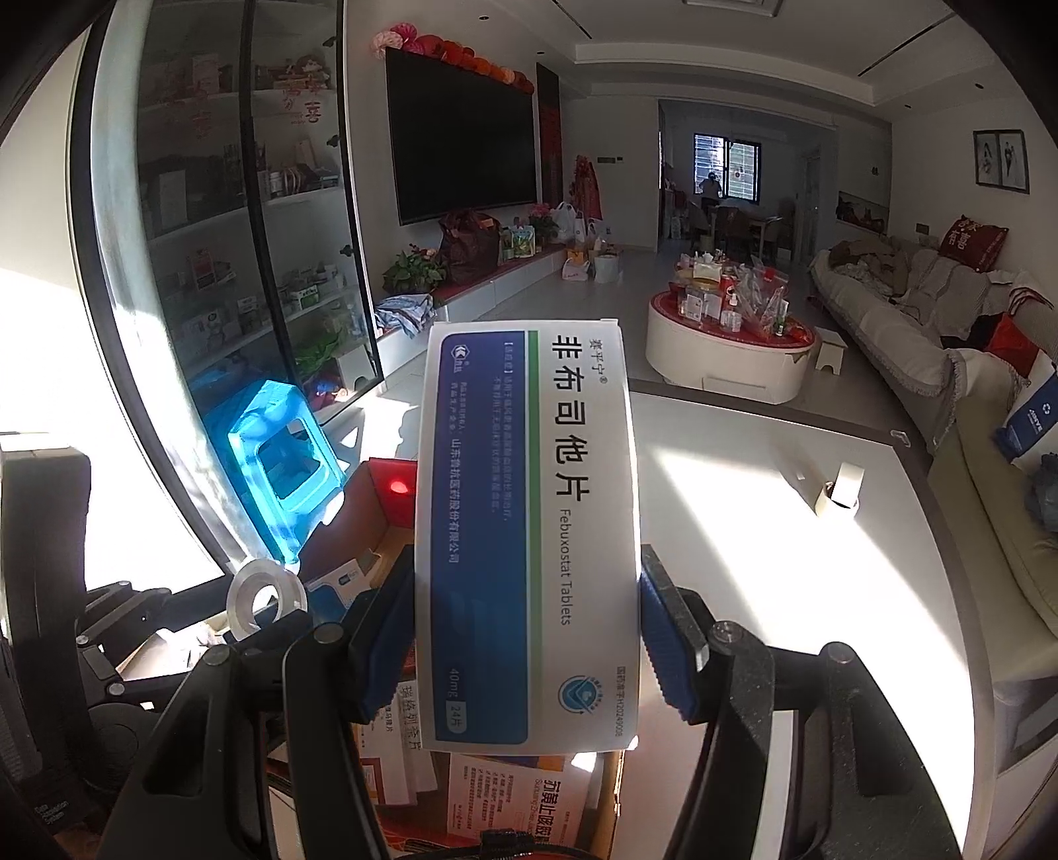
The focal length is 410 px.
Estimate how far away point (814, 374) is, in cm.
188.3
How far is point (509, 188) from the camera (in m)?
2.74
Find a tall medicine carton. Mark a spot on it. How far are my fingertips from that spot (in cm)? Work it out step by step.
Where the fingertips would meet: pixel (521, 565), depth ≈ 12.9 cm
Tall medicine carton: pixel (529, 562), depth ≈ 10.4 cm
Forward = object depth − fingertip depth = 10.4 − 12.9 = -2.5 cm
Right of the fingertips ≈ 0.2 cm
Down from the fingertips ≈ -0.8 cm
Straight-line distance = √(forward² + right² + down²) = √((-2.5)² + 0.2² + (-0.8)²) = 2.6 cm
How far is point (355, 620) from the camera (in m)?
0.08
